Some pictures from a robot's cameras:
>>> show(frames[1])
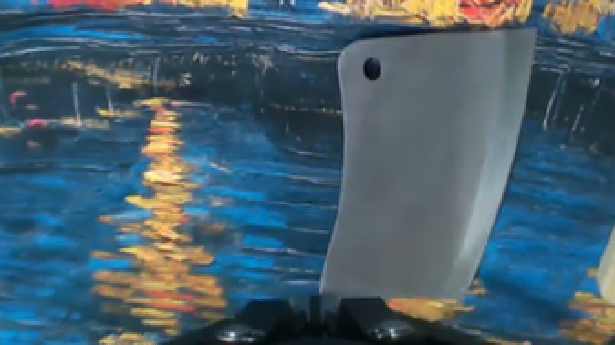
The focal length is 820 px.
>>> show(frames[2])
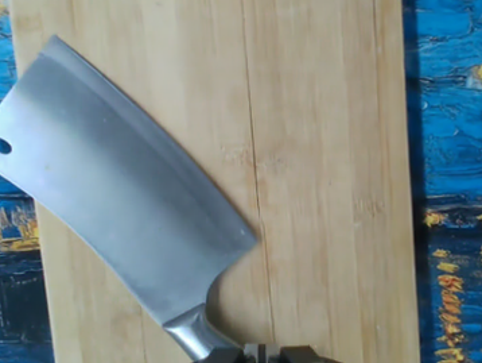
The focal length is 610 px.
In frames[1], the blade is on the right.
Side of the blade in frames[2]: left.
